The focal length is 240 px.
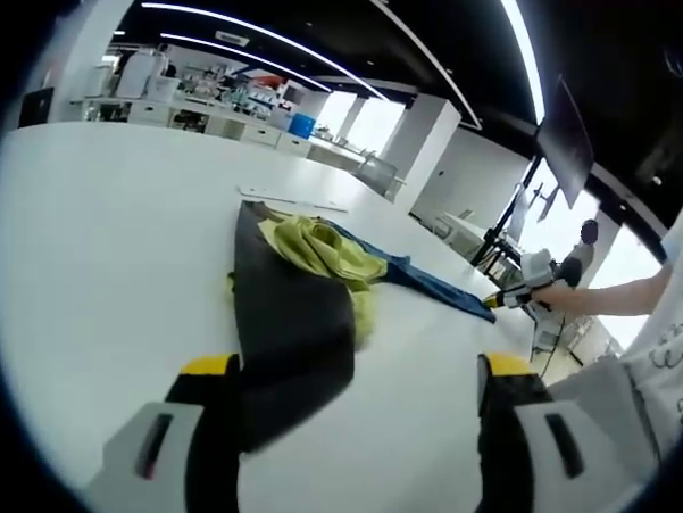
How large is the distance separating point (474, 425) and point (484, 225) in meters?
5.101

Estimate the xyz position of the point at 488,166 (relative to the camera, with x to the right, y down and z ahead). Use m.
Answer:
(3.128, -1.950, 4.188)

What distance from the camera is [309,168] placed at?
93.3 cm

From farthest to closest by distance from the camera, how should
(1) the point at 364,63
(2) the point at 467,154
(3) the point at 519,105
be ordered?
(2) the point at 467,154
(1) the point at 364,63
(3) the point at 519,105

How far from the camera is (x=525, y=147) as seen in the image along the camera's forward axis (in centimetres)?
349.5

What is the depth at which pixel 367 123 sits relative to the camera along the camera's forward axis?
5583 mm

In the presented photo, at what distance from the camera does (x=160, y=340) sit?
0.462ft

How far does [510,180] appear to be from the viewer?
3868mm

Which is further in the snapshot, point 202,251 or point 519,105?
point 519,105

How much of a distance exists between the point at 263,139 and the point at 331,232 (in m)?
2.293

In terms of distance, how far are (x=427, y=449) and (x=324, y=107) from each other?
24.944ft

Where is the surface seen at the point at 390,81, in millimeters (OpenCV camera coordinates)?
(1038, -3979, 4288)

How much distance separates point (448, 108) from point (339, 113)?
3.302 meters

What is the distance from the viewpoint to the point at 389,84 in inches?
176.01

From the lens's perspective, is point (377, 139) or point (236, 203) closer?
point (236, 203)

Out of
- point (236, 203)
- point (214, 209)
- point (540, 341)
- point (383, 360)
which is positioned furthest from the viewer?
point (540, 341)

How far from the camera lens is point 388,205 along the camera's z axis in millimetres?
1002

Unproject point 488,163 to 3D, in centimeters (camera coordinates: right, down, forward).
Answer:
(313.4, -202.9, 417.8)

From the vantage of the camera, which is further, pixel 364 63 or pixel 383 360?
pixel 364 63

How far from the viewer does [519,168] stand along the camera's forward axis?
12.135 feet

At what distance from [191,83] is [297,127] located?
421.3cm

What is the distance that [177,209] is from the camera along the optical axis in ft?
0.962

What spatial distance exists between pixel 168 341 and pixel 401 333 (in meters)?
0.262
